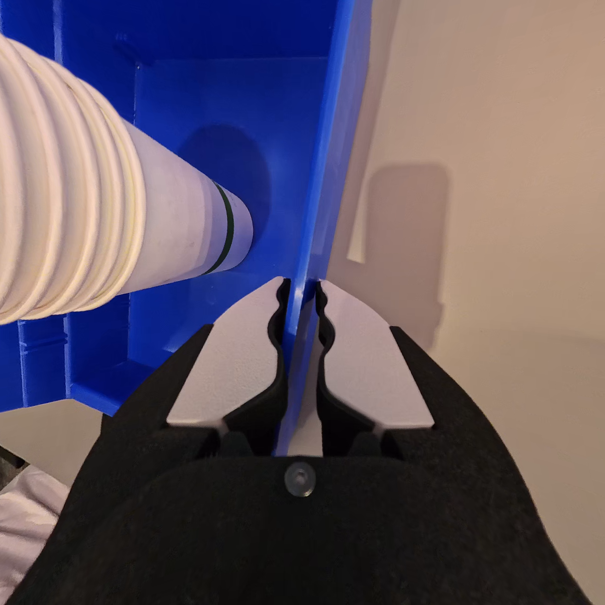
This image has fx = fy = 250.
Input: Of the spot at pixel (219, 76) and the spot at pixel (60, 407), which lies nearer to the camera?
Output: Between the spot at pixel (60, 407) and the spot at pixel (219, 76), the nearer to the camera turns out to be the spot at pixel (219, 76).
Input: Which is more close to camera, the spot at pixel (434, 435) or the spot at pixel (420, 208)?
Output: Between the spot at pixel (434, 435) and the spot at pixel (420, 208), the one more in the foreground is the spot at pixel (434, 435).
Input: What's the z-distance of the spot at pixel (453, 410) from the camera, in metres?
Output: The camera is separated from the spot at pixel (453, 410) by 0.066 m.
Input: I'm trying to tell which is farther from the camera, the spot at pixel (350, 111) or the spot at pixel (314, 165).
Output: In this photo, of the spot at pixel (350, 111) and the spot at pixel (314, 165), the more distant one is the spot at pixel (350, 111).
